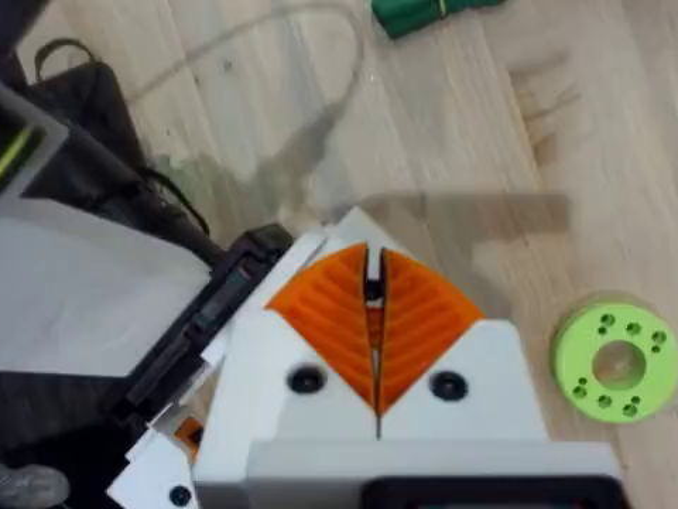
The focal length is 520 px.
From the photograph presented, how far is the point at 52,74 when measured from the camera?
420mm

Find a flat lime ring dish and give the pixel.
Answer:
(616, 366)

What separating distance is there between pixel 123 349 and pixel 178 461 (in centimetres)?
6.8

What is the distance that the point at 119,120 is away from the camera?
41.0 centimetres

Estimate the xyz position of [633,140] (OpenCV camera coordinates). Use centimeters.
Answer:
(22.0, -8.5, 37.3)

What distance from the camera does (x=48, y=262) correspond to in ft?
0.533

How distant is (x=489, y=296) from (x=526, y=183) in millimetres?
91

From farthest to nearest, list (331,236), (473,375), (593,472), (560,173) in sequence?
(560,173), (331,236), (473,375), (593,472)

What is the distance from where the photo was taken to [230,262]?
8.37 inches

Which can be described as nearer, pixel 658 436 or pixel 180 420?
pixel 180 420

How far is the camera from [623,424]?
392 millimetres

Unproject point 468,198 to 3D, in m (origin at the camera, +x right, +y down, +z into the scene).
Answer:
(0.099, -0.043, 0.391)

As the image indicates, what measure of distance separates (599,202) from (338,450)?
0.352 meters

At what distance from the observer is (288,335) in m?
0.130

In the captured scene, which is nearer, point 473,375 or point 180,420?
point 473,375

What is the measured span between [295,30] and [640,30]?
0.257 metres

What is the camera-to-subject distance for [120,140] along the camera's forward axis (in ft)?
1.346

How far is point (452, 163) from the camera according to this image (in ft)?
1.280
